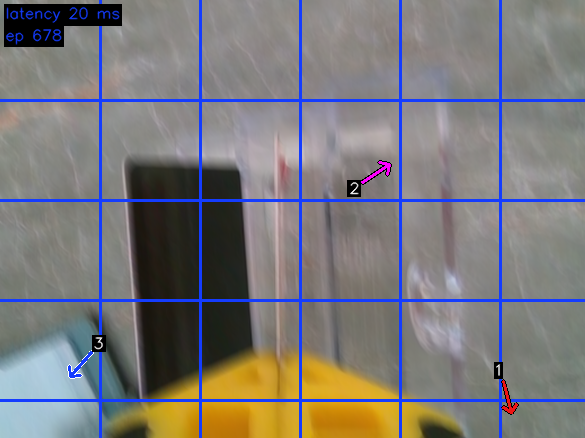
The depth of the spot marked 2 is 18.1 cm.
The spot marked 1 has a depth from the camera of 18.0 cm.
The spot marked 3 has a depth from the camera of 19.6 cm.
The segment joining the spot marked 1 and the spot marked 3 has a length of 18.8 cm.
